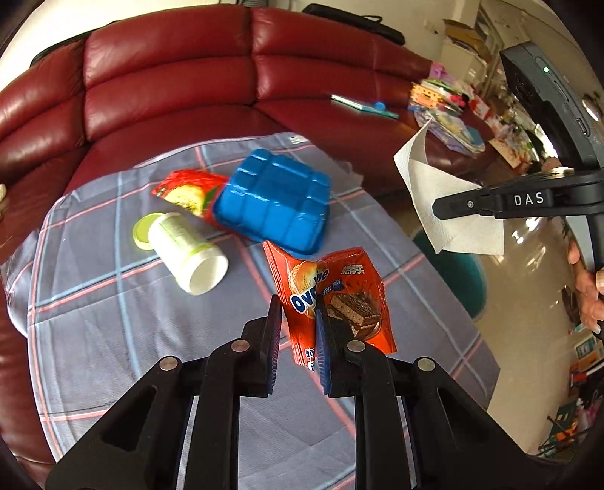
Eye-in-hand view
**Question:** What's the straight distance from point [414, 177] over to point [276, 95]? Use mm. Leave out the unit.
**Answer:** 908

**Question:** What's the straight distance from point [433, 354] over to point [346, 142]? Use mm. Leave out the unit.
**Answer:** 630

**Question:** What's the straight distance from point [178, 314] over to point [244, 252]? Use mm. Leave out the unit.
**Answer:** 109

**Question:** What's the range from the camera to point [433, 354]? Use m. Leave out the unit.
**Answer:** 0.221

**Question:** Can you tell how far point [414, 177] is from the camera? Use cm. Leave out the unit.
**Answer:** 17.1

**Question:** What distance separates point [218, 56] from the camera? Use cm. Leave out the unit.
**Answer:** 66.5

